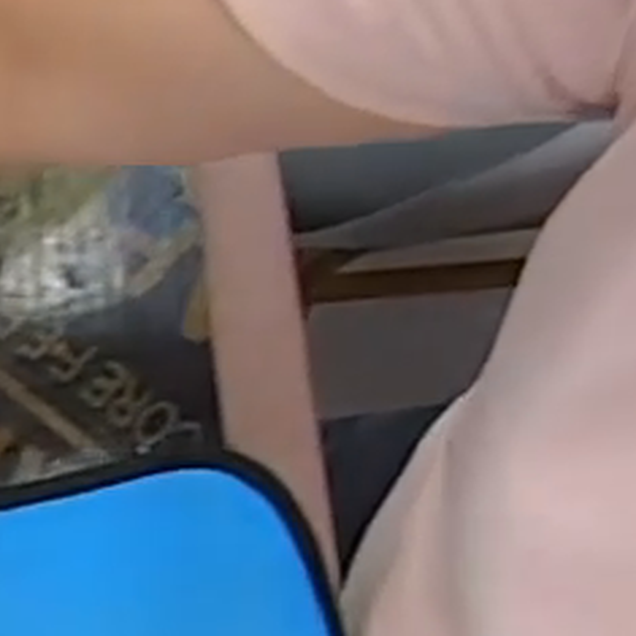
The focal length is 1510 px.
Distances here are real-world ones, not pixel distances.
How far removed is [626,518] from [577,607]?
2.2 centimetres

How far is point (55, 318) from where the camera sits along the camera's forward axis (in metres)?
0.507

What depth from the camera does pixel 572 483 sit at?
31.3 centimetres

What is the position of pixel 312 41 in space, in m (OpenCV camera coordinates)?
(-0.001, -0.057, 0.314)

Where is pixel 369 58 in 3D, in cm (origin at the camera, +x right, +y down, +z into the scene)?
(1.0, -5.4, 31.6)

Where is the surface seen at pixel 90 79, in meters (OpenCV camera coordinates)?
(-0.055, -0.058, 0.361)

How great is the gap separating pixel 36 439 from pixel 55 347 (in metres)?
0.033

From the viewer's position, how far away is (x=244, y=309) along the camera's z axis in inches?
20.24

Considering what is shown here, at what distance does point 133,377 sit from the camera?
1.637ft

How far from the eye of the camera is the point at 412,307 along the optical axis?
98.6cm

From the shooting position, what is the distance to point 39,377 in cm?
49.8

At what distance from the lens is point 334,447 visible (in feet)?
2.256

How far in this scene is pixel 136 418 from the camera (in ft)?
1.625

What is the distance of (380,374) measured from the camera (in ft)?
3.280
